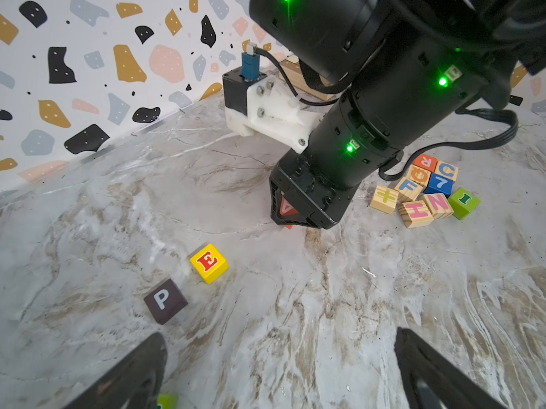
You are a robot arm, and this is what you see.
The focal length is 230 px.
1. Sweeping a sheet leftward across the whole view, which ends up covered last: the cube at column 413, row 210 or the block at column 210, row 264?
the block
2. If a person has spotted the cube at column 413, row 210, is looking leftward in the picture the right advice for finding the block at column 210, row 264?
yes
